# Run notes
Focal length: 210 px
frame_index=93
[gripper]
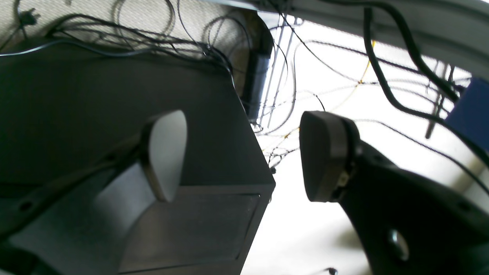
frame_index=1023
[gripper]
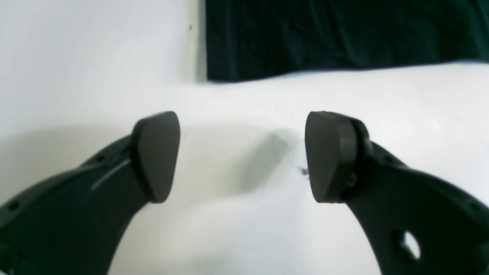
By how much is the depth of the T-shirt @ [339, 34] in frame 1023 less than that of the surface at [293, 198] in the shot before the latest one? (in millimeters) 472 mm
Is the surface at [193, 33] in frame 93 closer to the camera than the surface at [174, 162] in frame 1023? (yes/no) no
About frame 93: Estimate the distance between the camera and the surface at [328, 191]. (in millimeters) 79 mm
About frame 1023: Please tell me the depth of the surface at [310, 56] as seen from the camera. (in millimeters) 135 mm
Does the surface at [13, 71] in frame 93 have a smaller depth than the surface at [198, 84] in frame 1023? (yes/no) no
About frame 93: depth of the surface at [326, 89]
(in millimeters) 476 mm
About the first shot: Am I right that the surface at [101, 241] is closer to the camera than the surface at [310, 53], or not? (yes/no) yes
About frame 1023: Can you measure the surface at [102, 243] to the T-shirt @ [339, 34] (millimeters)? 162 mm
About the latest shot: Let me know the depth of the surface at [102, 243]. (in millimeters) 64 mm
